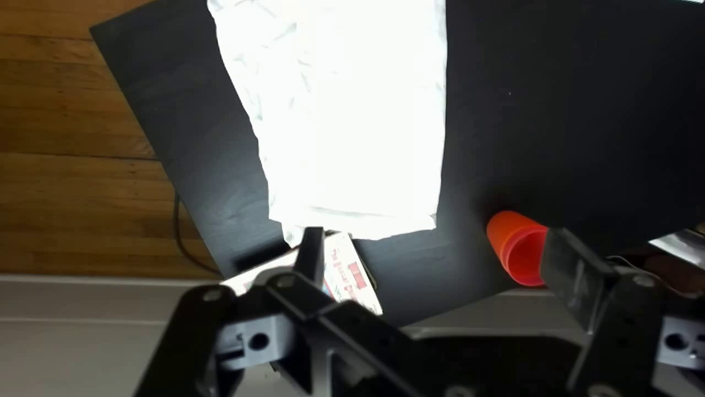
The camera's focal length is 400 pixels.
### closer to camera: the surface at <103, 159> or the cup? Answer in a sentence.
Comparing the surface at <103, 159> with the cup, the nearer to the camera is the cup.

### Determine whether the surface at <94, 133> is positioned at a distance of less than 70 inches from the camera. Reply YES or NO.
YES

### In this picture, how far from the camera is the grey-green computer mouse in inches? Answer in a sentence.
This image doesn't seem to have a grey-green computer mouse in it.

